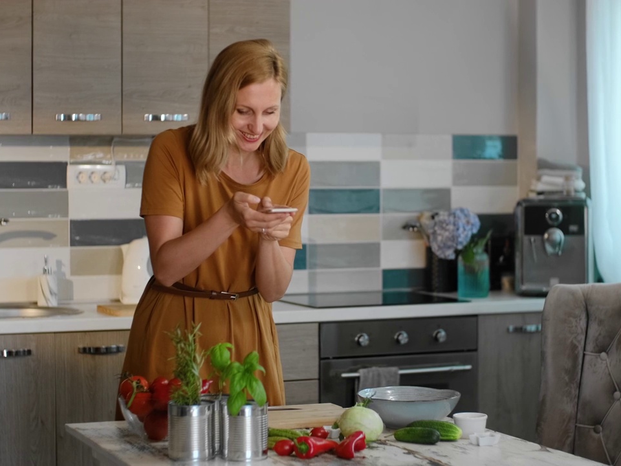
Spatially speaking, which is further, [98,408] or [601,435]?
[98,408]

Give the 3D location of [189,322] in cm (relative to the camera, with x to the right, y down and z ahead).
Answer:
(-28, 21, 220)

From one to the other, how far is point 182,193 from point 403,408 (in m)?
0.72

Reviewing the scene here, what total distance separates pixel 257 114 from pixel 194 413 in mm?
793

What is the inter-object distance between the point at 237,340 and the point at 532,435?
1.97m

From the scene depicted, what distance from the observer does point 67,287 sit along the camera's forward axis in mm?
3712

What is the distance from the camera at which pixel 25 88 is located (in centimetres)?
334

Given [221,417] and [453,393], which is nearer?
[221,417]

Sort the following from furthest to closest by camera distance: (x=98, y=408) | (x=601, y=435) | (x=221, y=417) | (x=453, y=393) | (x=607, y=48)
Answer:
(x=607, y=48) > (x=98, y=408) > (x=601, y=435) > (x=453, y=393) > (x=221, y=417)

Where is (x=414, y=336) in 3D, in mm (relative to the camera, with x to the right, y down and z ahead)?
(393, 388, 3527)

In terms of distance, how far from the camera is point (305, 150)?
13.1 ft

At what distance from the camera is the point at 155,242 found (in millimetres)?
2144

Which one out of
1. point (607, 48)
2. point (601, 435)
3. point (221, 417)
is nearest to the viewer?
point (221, 417)

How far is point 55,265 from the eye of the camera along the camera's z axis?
12.1 ft

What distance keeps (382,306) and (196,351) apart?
1906 mm

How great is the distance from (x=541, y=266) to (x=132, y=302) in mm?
1670

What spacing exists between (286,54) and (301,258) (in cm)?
89

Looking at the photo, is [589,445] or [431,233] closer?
[589,445]

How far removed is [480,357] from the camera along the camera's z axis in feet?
11.9

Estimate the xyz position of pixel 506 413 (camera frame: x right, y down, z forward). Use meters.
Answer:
(0.77, 0.71, 3.68)

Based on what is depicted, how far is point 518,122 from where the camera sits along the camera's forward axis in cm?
430

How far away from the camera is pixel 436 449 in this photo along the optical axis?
1726 mm

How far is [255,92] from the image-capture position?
6.97 ft
